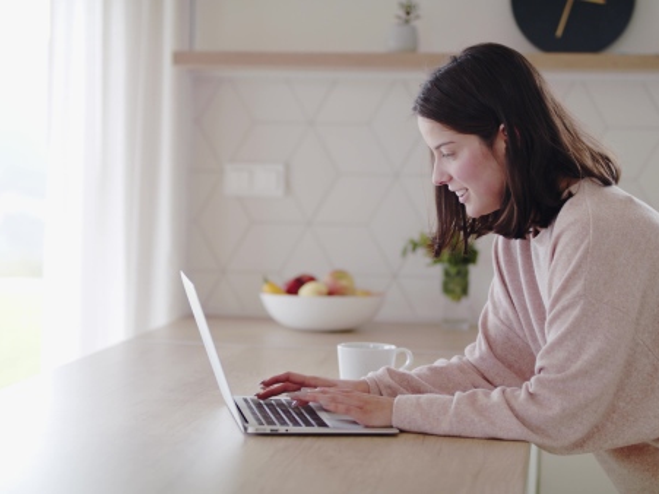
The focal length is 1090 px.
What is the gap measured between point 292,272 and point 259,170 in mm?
289

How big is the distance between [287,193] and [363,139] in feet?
0.82

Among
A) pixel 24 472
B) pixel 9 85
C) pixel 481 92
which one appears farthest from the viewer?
pixel 9 85

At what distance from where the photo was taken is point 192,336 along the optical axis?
97.5 inches

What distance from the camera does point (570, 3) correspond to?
9.05 feet

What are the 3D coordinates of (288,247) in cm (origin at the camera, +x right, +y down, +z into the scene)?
(-11, 0, 293)

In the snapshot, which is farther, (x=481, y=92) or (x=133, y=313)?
(x=133, y=313)

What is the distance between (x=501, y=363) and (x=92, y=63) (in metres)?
1.41

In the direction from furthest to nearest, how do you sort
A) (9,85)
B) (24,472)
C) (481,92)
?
(9,85) → (481,92) → (24,472)

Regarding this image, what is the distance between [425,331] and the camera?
271cm

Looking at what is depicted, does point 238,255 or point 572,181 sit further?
point 238,255

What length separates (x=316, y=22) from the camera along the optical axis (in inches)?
114

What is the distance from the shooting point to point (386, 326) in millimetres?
2779

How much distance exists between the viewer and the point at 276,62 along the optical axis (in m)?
2.67

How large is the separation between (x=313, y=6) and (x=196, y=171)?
1.77 ft

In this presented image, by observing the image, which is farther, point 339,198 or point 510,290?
point 339,198

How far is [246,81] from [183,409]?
58.6 inches

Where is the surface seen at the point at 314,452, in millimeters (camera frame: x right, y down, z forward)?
(-18, 249, 1319)

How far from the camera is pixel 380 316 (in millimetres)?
2910

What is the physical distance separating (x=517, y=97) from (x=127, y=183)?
4.77 feet

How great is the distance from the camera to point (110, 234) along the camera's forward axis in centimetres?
271

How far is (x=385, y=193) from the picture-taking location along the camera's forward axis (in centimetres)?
289

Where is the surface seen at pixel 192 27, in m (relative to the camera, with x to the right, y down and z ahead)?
(-0.37, -0.59, 2.93)
